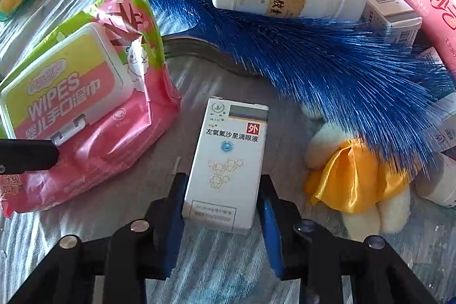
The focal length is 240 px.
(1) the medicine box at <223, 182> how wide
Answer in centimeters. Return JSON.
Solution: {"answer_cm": 3}
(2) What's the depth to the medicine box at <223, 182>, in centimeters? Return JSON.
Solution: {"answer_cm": 10}
